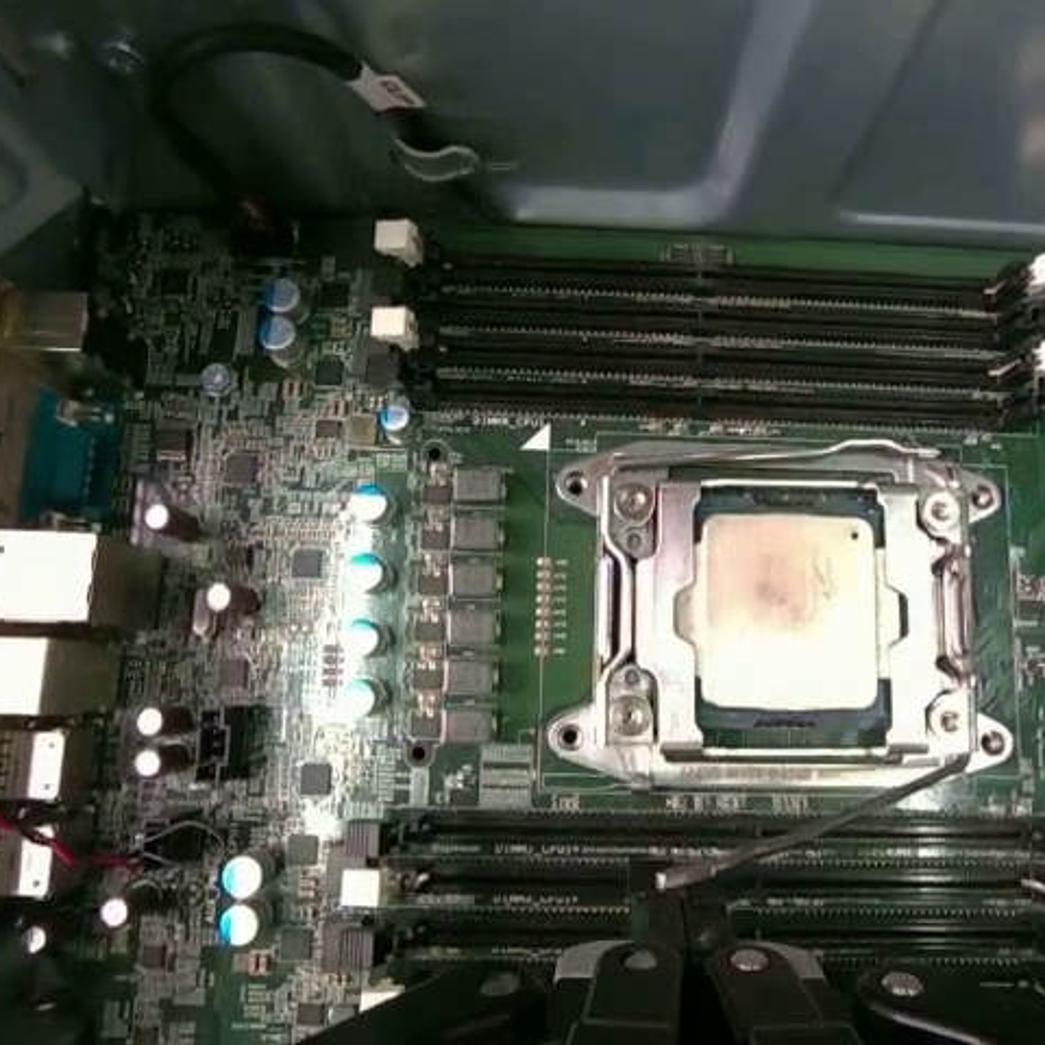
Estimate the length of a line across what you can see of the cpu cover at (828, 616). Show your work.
True span: about 8.2 cm
Endpoints: (597, 616), (969, 616)
Span in the image = 969 - 597 = 372 px
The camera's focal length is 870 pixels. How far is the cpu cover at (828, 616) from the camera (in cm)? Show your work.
Depth = focal length * true span / span in the image = 870 * 8.2 / 372 = 19.2 cm
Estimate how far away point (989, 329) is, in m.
0.20
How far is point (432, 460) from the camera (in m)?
0.20
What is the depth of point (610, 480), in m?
0.19
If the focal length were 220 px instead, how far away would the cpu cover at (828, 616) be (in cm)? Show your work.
Depth = focal length * true span / span in the image = 220 * 8.2 / 372 = 4.8 cm
